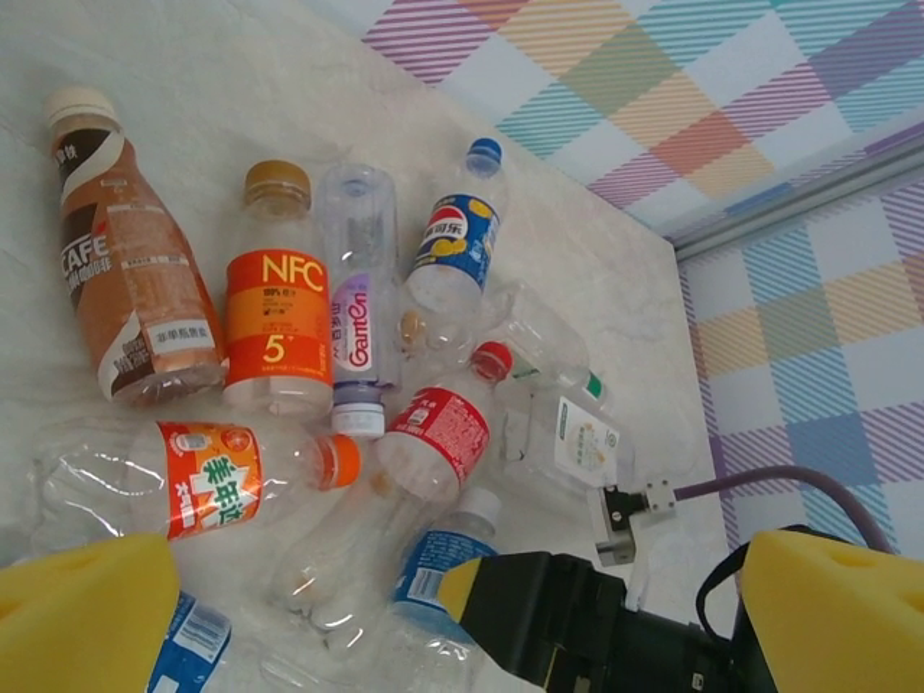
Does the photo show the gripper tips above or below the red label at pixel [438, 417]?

below

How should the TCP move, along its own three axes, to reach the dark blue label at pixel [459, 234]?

5 millimeters right, 37 millimeters down, 351 millimeters forward

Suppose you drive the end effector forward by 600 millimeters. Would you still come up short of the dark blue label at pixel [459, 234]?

no

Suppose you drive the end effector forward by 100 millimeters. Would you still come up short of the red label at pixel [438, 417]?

yes

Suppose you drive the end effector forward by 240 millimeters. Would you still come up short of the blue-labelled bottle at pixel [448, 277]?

yes

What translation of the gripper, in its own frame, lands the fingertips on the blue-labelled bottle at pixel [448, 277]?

4 millimeters left, 61 millimeters down, 320 millimeters forward

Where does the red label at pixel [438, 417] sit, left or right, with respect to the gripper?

left

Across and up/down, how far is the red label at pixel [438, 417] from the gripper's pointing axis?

10 millimeters left, 126 millimeters down

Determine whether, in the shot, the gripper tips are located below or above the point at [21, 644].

above

